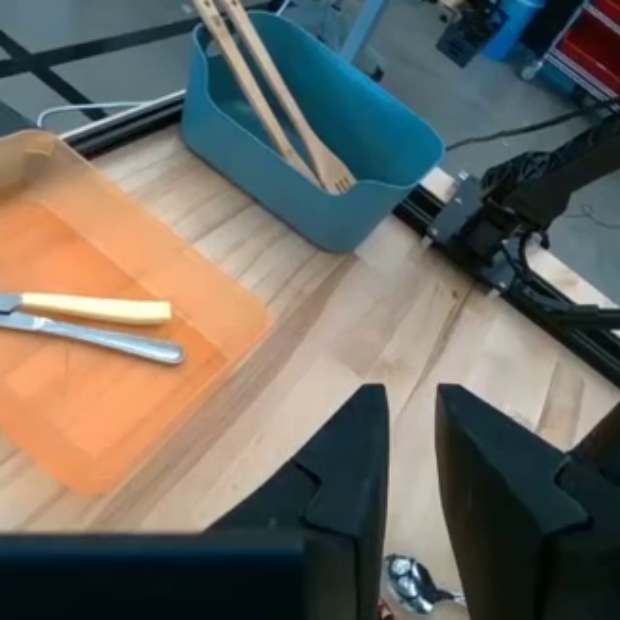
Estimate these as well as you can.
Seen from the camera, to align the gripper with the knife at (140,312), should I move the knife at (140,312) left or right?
right
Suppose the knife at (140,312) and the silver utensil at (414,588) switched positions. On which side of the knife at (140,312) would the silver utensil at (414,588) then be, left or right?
left
